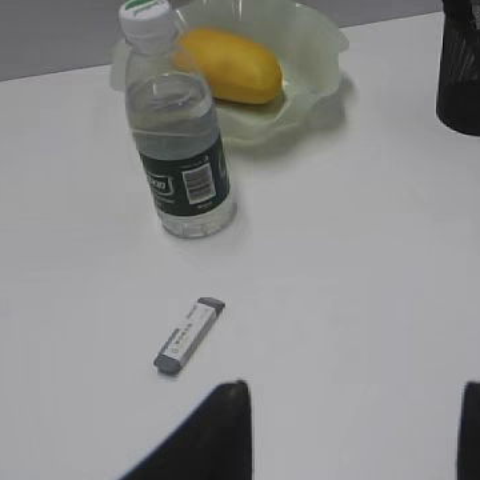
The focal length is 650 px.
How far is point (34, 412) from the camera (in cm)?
40.4
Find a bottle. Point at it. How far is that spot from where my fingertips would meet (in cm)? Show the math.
Where the fingertips would meet: at (351, 427), depth ≈ 12.0 cm
Bottle: at (168, 100), depth ≈ 42.6 cm
Forward = object depth - fingertip depth = 42.6 - 12.0 = 30.6 cm
Right of the fingertips ≈ -11.3 cm
Down from the fingertips ≈ -13.1 cm
Total distance = sqrt(forward^2 + right^2 + down^2) = sqrt(30.6^2 + (-11.3)^2 + (-13.1)^2) = 35.2 cm
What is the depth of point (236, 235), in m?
0.506
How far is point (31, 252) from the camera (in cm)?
49.8
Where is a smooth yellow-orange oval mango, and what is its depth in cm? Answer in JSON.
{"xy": [242, 71], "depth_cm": 58.7}
